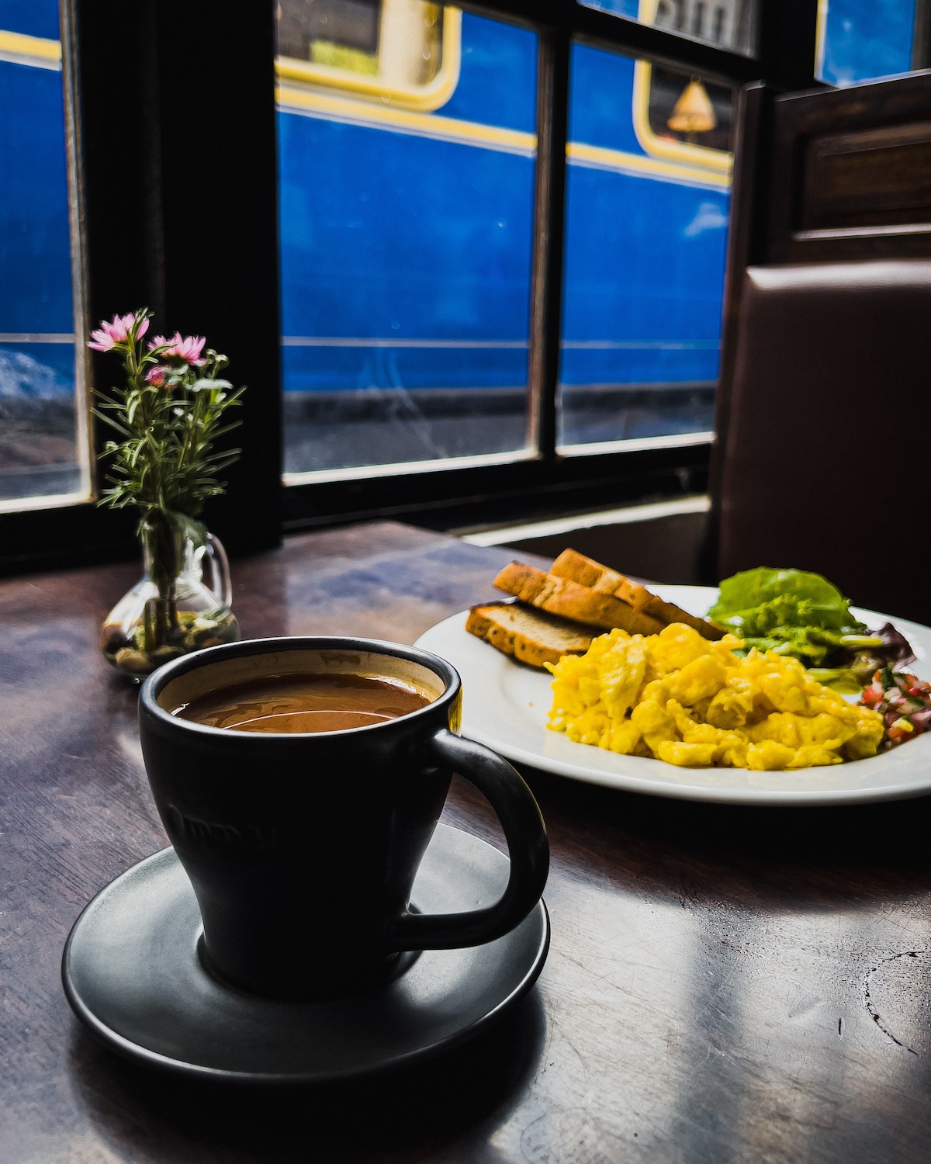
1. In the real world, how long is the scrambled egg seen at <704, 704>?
I'd say 13.6cm.
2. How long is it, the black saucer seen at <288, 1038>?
About 14.4cm.
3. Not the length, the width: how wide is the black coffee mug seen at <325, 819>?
Maybe 11.4cm.
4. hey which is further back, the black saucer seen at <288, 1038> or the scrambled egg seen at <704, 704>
The scrambled egg is the more distant one.
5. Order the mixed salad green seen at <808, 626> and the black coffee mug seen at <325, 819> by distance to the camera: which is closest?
That's the black coffee mug.
